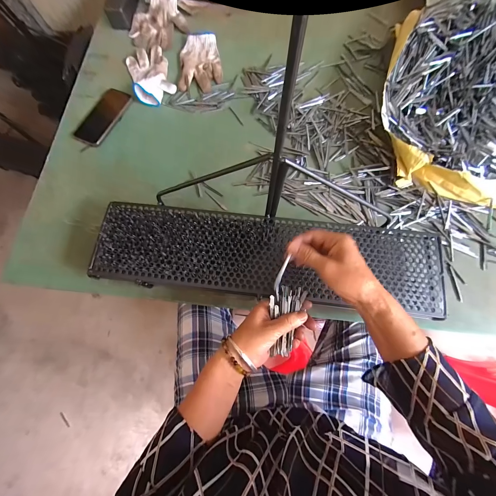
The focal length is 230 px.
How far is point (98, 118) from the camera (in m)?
0.567
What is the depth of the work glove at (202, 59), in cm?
61.3
